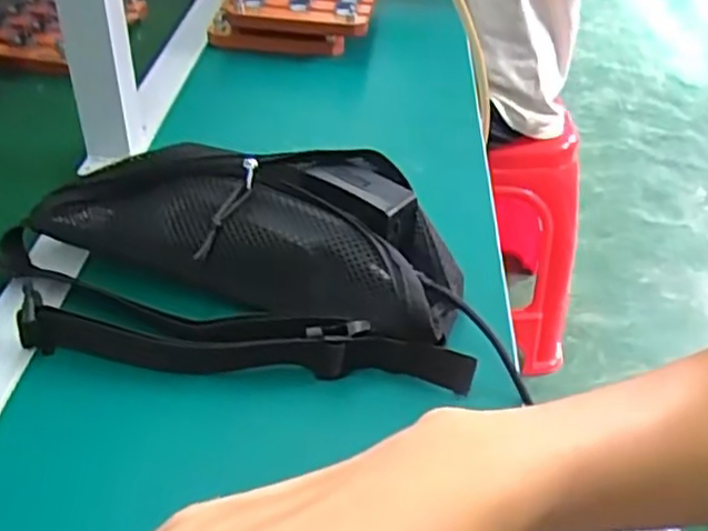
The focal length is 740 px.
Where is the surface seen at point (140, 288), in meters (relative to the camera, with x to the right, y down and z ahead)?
(-0.143, 0.015, 0.506)

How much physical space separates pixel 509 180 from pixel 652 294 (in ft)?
1.821

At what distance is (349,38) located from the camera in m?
0.777

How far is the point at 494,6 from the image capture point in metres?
0.996

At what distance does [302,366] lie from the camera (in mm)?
451

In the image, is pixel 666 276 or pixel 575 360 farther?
pixel 666 276

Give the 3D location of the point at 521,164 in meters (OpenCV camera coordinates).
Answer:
(0.263, -0.157, 1.152)

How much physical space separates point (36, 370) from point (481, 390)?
0.266 meters

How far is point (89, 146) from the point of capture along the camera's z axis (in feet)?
2.034

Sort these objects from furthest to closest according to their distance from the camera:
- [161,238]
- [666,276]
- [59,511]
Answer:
[666,276] → [161,238] → [59,511]

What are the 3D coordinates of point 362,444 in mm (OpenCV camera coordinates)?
(5, 108, 446)

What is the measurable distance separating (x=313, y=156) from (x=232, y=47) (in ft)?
1.195

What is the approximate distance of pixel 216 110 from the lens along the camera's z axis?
2.797 ft

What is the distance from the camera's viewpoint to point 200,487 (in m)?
0.439

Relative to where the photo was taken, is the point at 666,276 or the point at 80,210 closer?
the point at 80,210

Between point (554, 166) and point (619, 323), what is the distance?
462 mm

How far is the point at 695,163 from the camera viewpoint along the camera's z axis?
1.875 meters

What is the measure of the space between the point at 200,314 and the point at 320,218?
0.105 m

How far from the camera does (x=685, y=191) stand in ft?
5.926

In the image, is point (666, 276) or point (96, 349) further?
point (666, 276)

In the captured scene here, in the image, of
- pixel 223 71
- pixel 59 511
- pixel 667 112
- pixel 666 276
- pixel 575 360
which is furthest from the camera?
pixel 667 112

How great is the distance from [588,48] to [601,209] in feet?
2.642

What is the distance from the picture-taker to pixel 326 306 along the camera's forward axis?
18.88 inches
